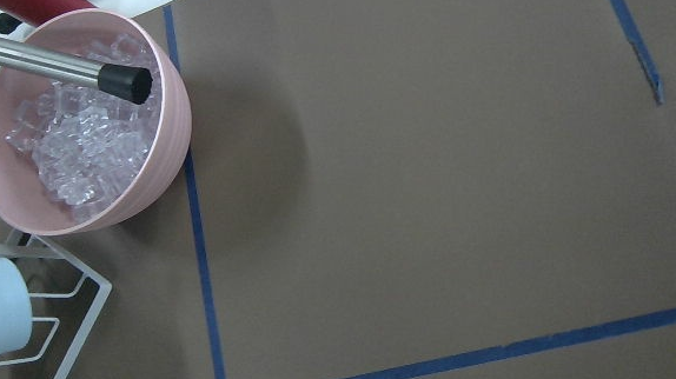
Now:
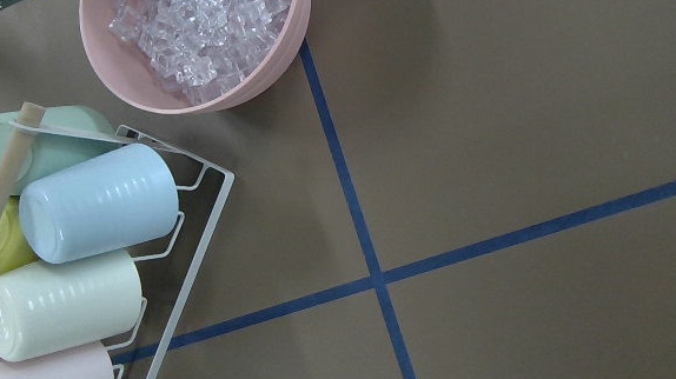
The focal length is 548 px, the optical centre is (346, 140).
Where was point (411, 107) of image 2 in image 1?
[275, 240]
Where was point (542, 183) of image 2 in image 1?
[381, 331]
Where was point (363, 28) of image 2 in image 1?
[243, 158]
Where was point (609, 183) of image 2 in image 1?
[440, 339]
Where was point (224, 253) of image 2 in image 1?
[91, 363]
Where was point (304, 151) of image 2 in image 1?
[176, 270]
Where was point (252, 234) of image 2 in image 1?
[119, 347]
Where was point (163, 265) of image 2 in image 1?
[35, 369]
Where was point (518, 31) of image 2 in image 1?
[376, 179]
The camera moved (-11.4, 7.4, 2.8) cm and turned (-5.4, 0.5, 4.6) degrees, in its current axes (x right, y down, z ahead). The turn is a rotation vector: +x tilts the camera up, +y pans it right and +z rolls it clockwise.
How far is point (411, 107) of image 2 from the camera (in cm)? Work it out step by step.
Match in image 1: (275, 240)
Lens distortion: small
With the camera's turn undone = (275, 240) rotated by (5.4, -0.5, -4.6) degrees = (277, 193)
Disparity in x = 277 - 411 = -134 px
Pixels from centre = 277 - 346 = -69 px
Depth = (focal length × move right - pixels from centre × move ahead) / disparity = (548 × (-11.4) - (-69) × 2.8) / (-134) = (-6247.2 - (-193.2)) / (-134) = -6054 / (-134) = 45.2 cm
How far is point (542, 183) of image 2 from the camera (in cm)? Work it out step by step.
Match in image 1: (381, 331)
Lens distortion: small
With the camera's turn undone = (381, 331) rotated by (5.4, -0.5, -4.6) degrees = (388, 272)
Disparity in x = 388 - 542 = -154 px
Pixels from centre = 388 - 346 = 42 px
Depth = (focal length × move right - pixels from centre × move ahead) / disparity = (548 × (-11.4) - 42 × 2.8) / (-154) = (-6247.2 - 117.6) / (-154) = -6364.8 / (-154) = 41.3 cm
